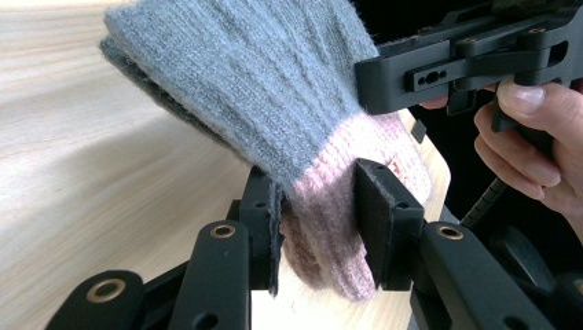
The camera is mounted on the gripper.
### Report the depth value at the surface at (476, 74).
It's about 12.2 centimeters away.

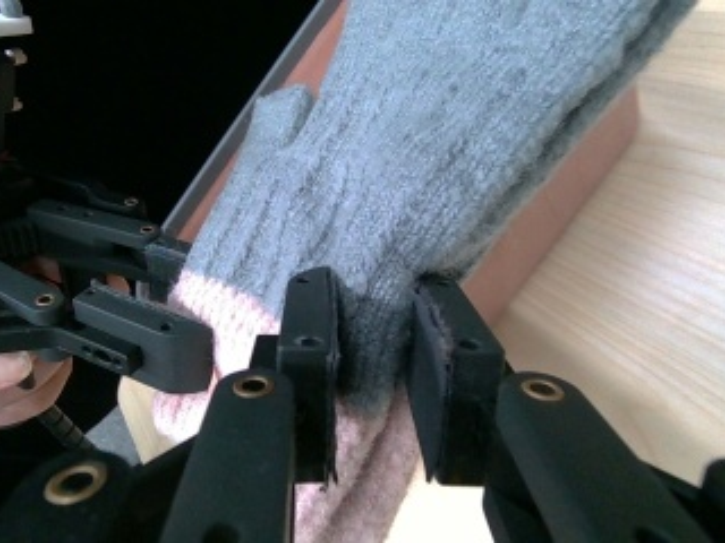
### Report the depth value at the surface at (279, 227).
It's about 12.8 centimeters away.

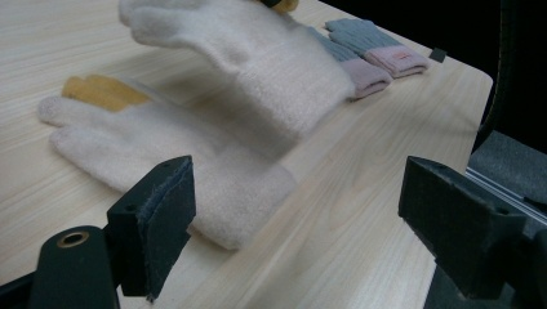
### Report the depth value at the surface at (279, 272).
It's about 16.1 centimeters away.

